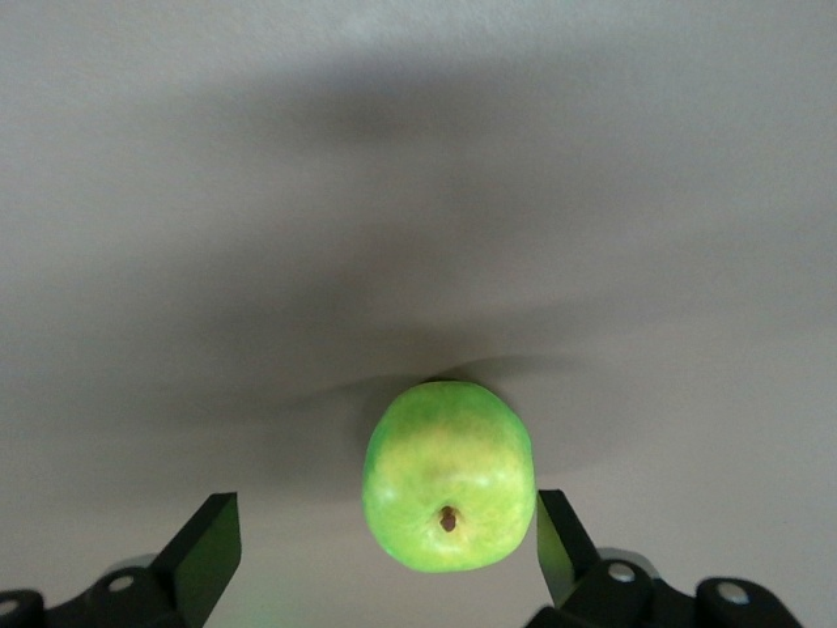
required lateral move for the apple: right
forward TCP travel left to the apple (centimetres): 3.6
